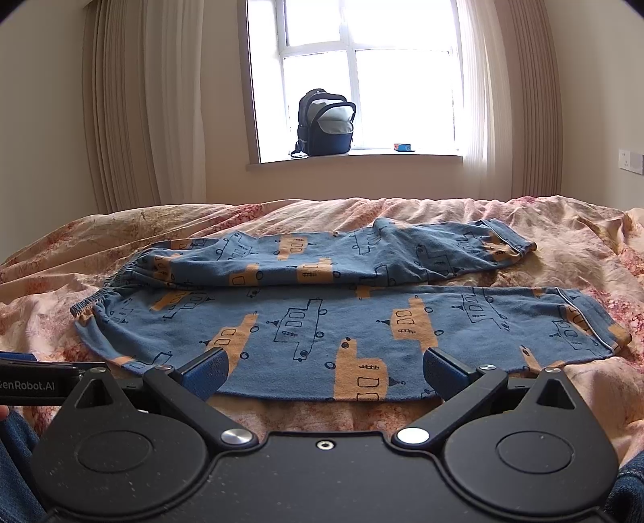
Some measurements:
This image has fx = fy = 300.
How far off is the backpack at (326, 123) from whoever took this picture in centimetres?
Close to 165 cm.

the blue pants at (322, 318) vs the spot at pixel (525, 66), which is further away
The spot at pixel (525, 66) lies farther out.

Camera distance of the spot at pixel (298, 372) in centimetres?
I'd say 23 cm.

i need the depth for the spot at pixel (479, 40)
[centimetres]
Approximately 113 cm.

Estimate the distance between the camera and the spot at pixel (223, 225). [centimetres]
Close to 54 cm.

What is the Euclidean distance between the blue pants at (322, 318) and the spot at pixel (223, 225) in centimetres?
My estimate is 34 cm.

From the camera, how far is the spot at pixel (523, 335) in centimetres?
Roughly 24 cm from the viewpoint.

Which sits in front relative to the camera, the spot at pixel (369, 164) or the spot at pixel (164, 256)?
The spot at pixel (164, 256) sits closer.

